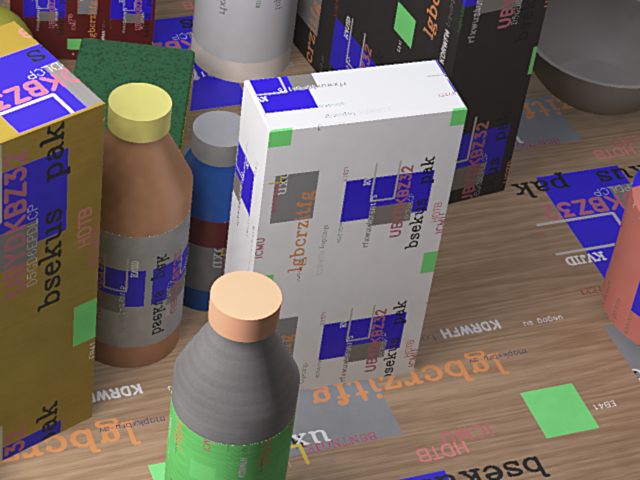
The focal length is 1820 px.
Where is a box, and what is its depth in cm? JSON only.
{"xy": [346, 209], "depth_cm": 86.4}
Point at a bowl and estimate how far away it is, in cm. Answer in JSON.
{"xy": [592, 54], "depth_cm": 119.2}
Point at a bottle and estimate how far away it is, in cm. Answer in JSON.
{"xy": [141, 230], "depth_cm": 87.9}
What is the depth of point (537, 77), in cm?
114.5
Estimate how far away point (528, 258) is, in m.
1.041
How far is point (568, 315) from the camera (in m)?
1.008
